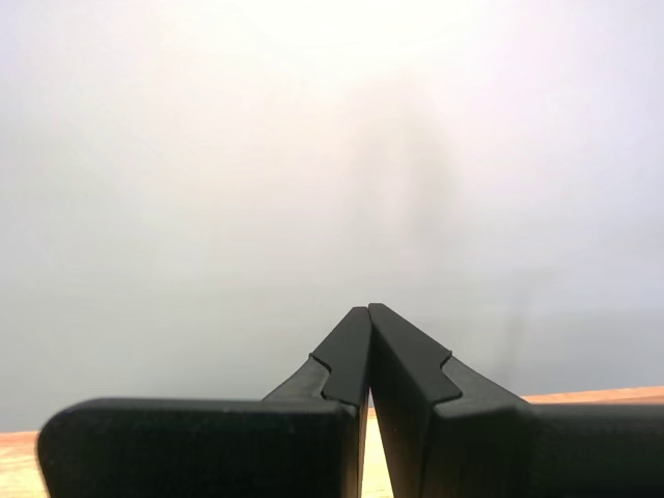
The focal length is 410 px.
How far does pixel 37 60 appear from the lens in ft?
2.44

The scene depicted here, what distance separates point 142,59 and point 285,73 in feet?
0.89

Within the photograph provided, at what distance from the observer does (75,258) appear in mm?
871

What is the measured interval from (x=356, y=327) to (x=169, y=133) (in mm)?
834

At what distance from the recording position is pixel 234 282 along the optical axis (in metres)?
0.94

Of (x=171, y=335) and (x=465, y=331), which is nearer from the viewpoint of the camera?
(x=171, y=335)

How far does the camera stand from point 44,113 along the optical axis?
772mm

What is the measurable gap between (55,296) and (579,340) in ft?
4.35

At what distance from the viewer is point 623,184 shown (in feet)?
3.21

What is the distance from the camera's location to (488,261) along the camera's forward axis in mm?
1004

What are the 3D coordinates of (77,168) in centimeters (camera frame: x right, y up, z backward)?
(-50.6, 16.0, -81.2)

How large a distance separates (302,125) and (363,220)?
0.25 m

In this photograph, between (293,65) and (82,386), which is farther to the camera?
(82,386)

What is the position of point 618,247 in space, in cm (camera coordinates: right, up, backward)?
(74.3, 0.2, -103.6)

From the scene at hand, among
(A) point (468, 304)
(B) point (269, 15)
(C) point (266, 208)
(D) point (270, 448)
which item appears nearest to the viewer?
(D) point (270, 448)

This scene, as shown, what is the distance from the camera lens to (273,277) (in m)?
0.94

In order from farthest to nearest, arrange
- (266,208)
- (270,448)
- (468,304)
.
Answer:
(468,304), (266,208), (270,448)

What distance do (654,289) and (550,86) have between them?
65.2 cm

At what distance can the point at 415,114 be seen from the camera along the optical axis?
0.86 metres

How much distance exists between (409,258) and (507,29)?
0.53 meters

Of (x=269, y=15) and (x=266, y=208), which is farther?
(x=266, y=208)

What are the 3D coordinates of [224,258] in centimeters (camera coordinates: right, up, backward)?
(-23.4, -2.4, -91.5)

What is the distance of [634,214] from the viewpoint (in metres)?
1.01
